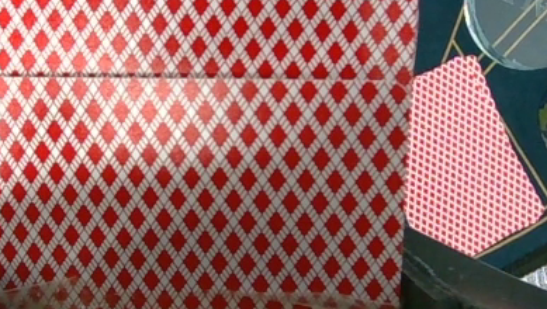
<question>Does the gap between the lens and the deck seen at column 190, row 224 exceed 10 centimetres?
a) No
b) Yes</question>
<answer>a) No</answer>
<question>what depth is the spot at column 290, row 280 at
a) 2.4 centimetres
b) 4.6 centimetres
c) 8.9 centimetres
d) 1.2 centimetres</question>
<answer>c) 8.9 centimetres</answer>
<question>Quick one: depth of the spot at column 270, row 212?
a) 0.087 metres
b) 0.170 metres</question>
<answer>a) 0.087 metres</answer>
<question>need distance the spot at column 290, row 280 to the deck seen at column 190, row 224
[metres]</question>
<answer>0.016 metres</answer>
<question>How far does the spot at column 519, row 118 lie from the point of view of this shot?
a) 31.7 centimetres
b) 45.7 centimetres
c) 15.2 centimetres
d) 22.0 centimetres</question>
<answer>a) 31.7 centimetres</answer>
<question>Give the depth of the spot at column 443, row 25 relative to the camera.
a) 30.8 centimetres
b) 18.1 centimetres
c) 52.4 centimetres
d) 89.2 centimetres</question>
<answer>a) 30.8 centimetres</answer>
